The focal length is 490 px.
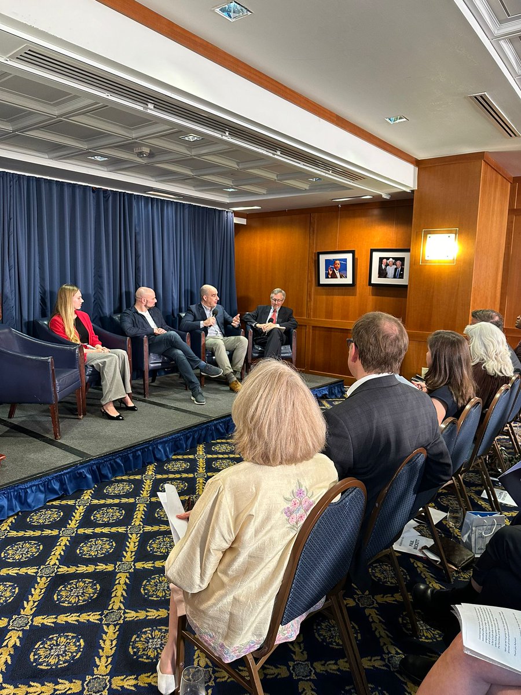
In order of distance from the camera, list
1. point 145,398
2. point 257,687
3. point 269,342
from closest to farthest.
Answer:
point 257,687, point 145,398, point 269,342

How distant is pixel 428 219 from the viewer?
18.9 ft

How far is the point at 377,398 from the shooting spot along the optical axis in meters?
1.89

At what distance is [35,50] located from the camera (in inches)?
97.2

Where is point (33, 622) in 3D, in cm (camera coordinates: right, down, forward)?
(-96, 117, 209)

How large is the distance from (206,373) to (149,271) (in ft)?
6.48

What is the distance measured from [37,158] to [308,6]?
3.38 metres

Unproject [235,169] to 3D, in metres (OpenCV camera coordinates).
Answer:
(-0.27, -1.95, 5.39)

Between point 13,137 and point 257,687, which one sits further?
point 13,137

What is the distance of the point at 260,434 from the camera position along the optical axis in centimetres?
137

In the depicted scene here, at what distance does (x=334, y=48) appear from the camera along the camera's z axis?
3.16m

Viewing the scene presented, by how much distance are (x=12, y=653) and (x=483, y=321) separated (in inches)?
158

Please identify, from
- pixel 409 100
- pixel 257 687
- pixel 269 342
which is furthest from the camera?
pixel 269 342

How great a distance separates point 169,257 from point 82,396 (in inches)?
122

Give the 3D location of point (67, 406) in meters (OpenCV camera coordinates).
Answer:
(-1.93, 0.59, 4.93)

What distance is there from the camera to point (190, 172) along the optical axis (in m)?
5.66

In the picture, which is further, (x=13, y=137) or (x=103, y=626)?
(x=13, y=137)

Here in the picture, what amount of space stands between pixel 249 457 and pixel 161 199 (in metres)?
6.24

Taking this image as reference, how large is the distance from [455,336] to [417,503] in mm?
1032

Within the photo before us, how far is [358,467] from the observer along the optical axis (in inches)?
74.7

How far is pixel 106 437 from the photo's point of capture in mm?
3990

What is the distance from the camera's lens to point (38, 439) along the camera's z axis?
3.90m

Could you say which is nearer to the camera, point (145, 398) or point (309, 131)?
point (309, 131)
